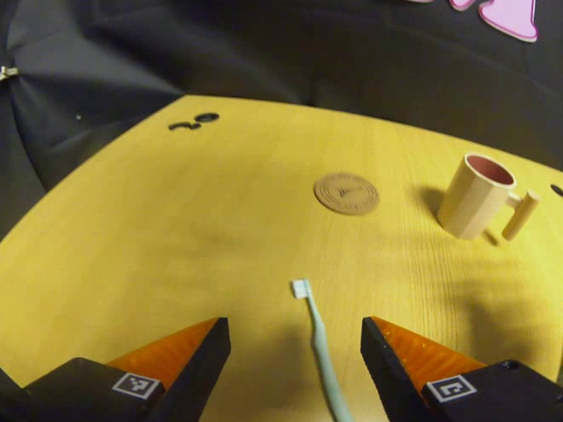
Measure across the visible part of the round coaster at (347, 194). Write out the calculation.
Real span ≈ 9.4 cm
Opposite edges: (314, 185), (378, 201)
Span in the image = sqrt((378 - 314)^2 + (201 - 185)^2) = 66 px
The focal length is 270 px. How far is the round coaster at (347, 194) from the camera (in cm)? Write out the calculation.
Depth = focal length * real span / span in the image = 270 * 9.4 / 66 = 38.5 cm
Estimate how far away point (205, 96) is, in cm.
63.3
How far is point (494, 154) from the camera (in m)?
0.547
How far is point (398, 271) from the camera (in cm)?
27.9
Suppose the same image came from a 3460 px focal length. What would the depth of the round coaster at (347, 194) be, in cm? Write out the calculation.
Depth = focal length * real span / span in the image = 3460 * 9.4 / 66 = 492.8 cm
